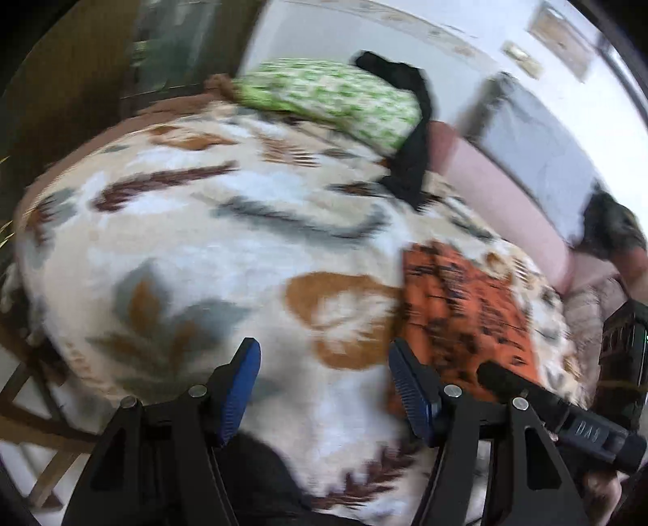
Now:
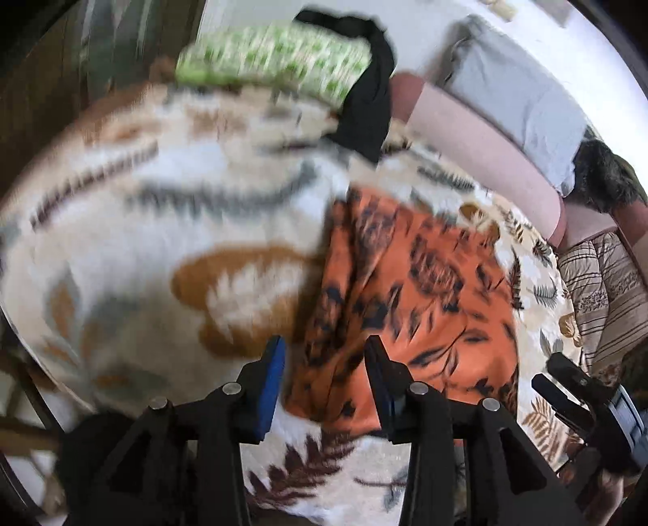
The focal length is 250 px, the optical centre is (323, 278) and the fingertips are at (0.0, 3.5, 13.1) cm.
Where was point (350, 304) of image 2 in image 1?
[450, 336]
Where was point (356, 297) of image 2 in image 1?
[455, 331]
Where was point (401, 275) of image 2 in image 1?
[475, 316]
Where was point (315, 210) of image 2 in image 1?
[391, 251]
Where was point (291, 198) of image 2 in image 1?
[368, 236]
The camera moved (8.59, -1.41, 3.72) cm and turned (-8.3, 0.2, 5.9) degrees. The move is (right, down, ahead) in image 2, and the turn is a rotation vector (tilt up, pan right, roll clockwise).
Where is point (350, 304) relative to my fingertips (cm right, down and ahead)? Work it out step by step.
Match in image 1: (450, 336)
Lens distortion: too large to triangulate
Estimated depth ≈ 17.2 cm
Right of the camera = (x - centre x) · depth / focal length = (350 - 323) · 17.2 / 250 = 1.9 cm
Down from the camera = (y - centre y) · depth / focal length = (304 - 278) · 17.2 / 250 = 1.8 cm
From the fingertips = (right, down, depth) - fingertips = (1.9, 1.8, 17.2) - (0.0, 3.5, 13.1) = (1.9, -1.7, 4.1) cm
Is that point where the fingertips would close? no
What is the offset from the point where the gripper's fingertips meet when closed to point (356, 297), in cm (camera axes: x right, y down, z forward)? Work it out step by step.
Match in image 1: (455, 331)
Lens distortion: too large to triangulate
Estimated depth ≈ 17.1 cm
Right of the camera = (x - centre x) · depth / focal length = (356 - 323) · 17.1 / 250 = 2.3 cm
Down from the camera = (y - centre y) · depth / focal length = (297 - 278) · 17.1 / 250 = 1.3 cm
From the fingertips = (right, down, depth) - fingertips = (2.3, 1.3, 17.1) - (0.0, 3.5, 13.1) = (2.3, -2.2, 4.0) cm
Is that point where the fingertips would close? no
